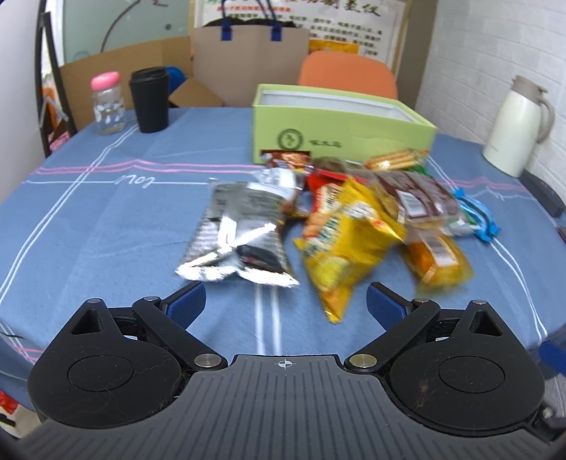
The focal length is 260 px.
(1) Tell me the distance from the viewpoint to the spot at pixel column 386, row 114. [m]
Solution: 0.489
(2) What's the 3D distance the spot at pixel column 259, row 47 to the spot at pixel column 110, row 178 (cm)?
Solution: 74.3
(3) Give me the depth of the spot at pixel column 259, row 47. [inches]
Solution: 31.1
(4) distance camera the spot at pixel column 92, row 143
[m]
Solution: 0.420
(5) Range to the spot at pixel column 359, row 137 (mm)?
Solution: 363
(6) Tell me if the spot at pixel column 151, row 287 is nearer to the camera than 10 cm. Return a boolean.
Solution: false
